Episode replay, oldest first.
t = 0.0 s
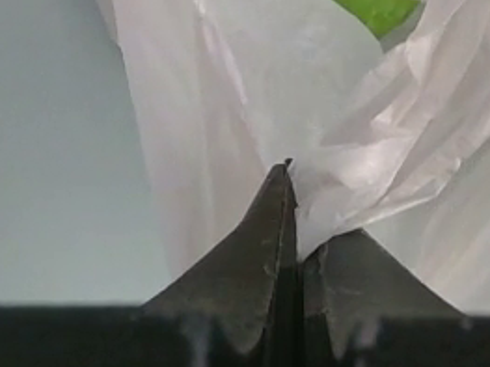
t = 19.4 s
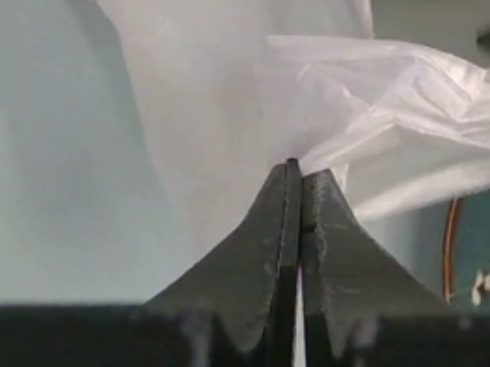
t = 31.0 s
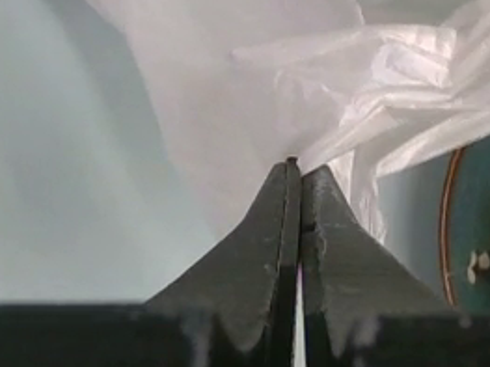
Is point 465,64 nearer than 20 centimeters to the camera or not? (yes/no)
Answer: Yes
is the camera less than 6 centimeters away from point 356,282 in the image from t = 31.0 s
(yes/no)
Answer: No
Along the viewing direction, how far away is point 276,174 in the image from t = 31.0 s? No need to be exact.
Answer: 14 centimeters
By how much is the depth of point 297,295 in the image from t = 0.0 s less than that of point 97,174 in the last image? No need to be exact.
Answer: 25 centimeters
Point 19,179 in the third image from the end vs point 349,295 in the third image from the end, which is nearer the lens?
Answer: Point 349,295 in the third image from the end
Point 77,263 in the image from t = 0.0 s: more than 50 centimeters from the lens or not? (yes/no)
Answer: No
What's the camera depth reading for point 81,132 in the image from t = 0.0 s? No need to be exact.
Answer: 32 centimeters
